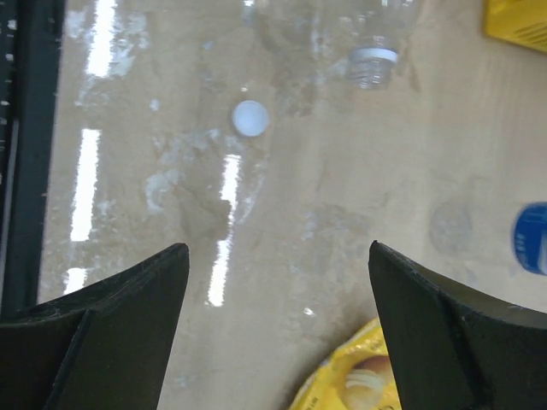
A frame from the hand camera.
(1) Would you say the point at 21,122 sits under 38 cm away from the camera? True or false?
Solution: true
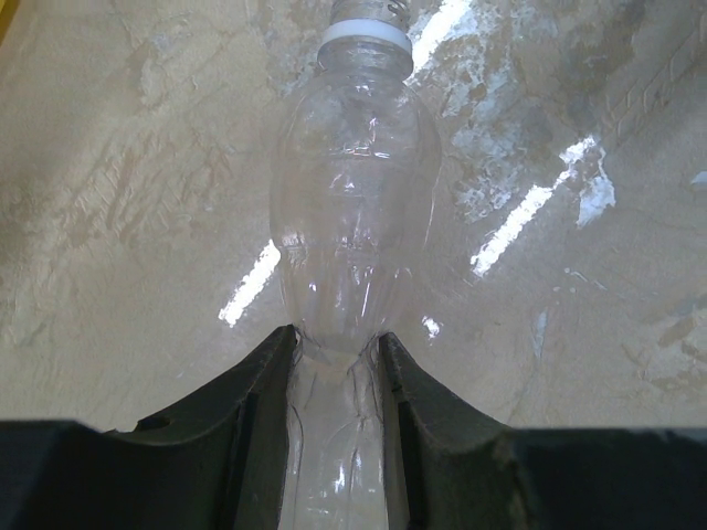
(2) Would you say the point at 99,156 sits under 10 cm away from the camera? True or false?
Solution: false
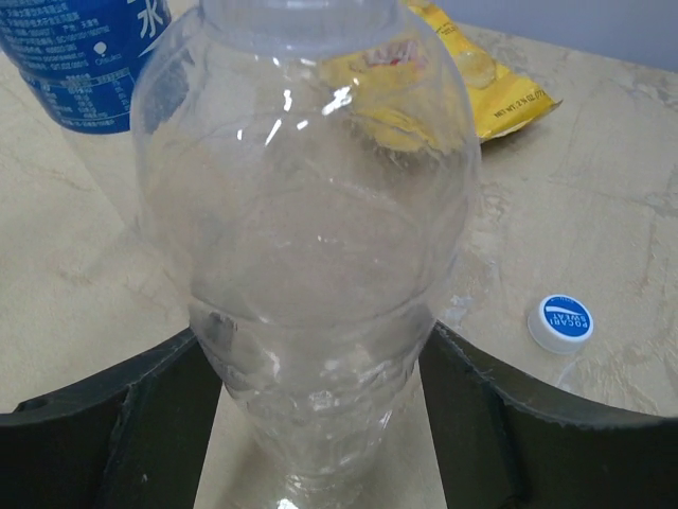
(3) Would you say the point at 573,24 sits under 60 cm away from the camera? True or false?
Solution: true
